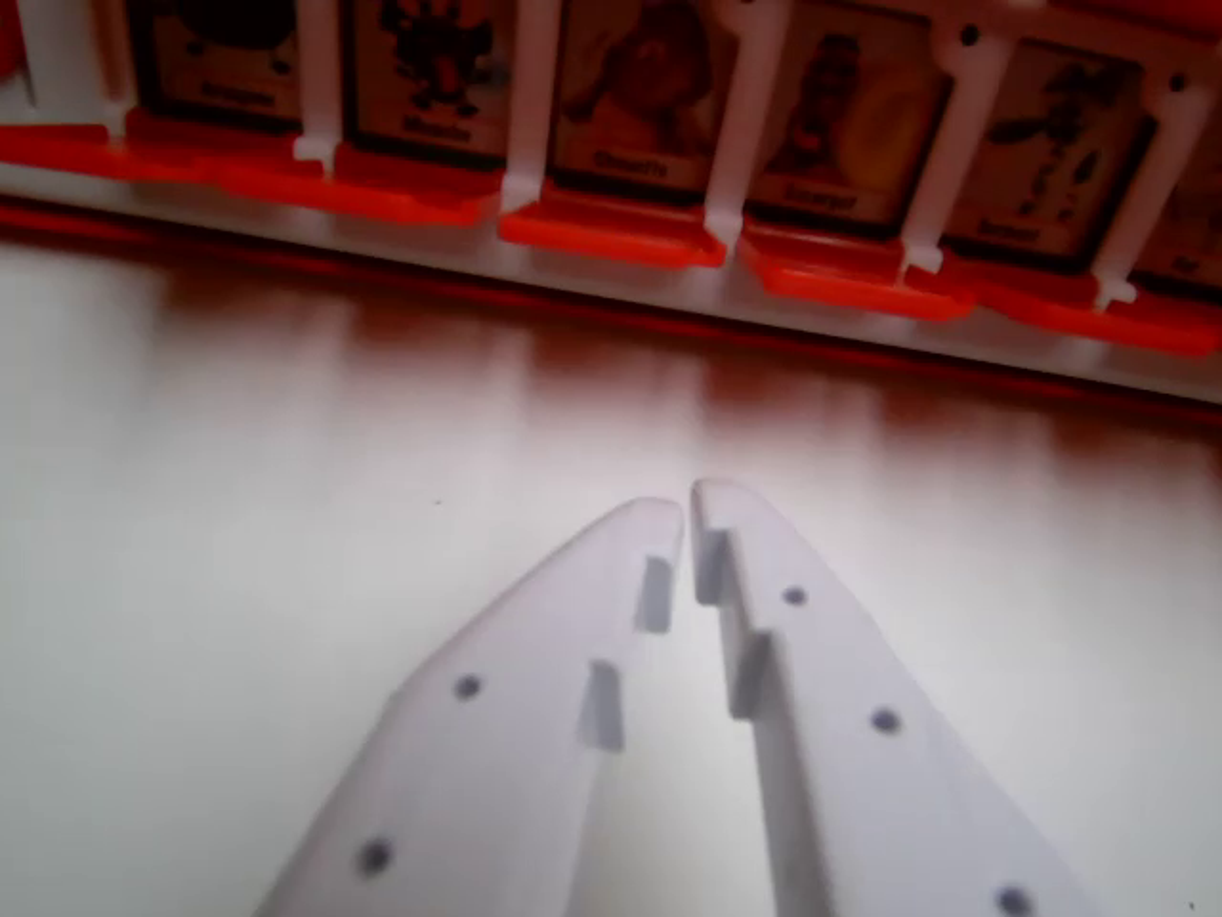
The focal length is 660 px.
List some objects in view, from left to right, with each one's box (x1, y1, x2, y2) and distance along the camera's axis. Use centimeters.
- character picture card: [128, 0, 300, 132]; 10.0 cm
- character picture card: [344, 0, 516, 168]; 10.1 cm
- character picture card: [550, 0, 737, 204]; 9.8 cm
- character picture card: [747, 0, 953, 237]; 9.8 cm
- character picture card: [947, 42, 1153, 267]; 9.8 cm

